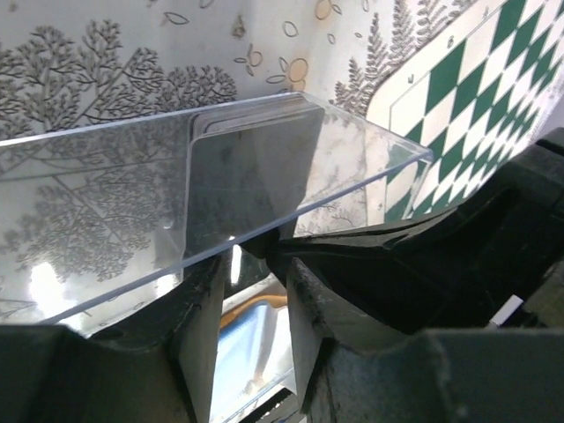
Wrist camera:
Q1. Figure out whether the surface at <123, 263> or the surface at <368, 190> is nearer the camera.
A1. surface at <123, 263>

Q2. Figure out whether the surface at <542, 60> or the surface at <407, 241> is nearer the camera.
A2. surface at <407, 241>

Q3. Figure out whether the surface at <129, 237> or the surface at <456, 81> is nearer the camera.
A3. surface at <129, 237>

